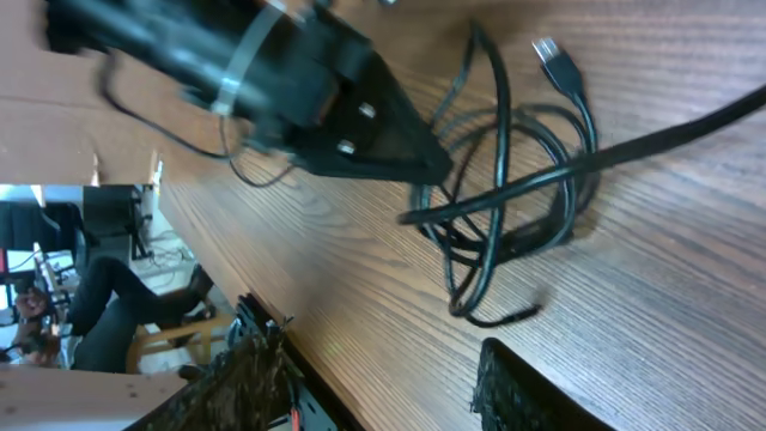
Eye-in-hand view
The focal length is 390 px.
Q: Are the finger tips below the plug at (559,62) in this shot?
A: yep
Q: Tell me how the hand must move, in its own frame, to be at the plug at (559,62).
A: right 4.7 in, up 2.2 in, forward 8.1 in
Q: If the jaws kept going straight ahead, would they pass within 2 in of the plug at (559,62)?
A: nope
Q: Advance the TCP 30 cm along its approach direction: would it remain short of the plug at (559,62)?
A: nope
